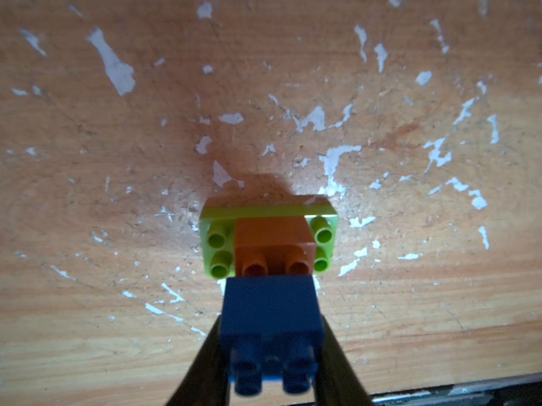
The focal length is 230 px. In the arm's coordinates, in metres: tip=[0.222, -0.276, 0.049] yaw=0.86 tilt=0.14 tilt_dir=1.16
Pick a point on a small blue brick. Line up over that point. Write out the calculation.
Small blue brick: pixel (270, 324)
Spot straight below the gripper: (260, 268)
Error right in the image: about -0.001 m
Error up in the image: about 0.026 m (as if seen from straight overhead; perspective puts the point's pixel below the landing spot)
Image right, in the arm's axes = (cos(yaw), sin(yaw)) = (cos(0.86), sin(0.86)) = (0.652, 0.758)
Image up, in the arm's axes = (-sin(yaw), cos(yaw)) = (-0.758, 0.652)
Move = error right * image right + error up * image up = -0.001 * (0.652, 0.758) + 0.026 * (-0.758, 0.652) = (-0.020, 0.016) m
New position = tip + move = (0.222, -0.276) + (-0.020, 0.016) = (0.202, -0.260) m
Distance to move = sqrt((-0.020)^2 + 0.016^2) = 0.026 m
Already lined up (within 0.02 m)? 0.026 >= 0.02, so no
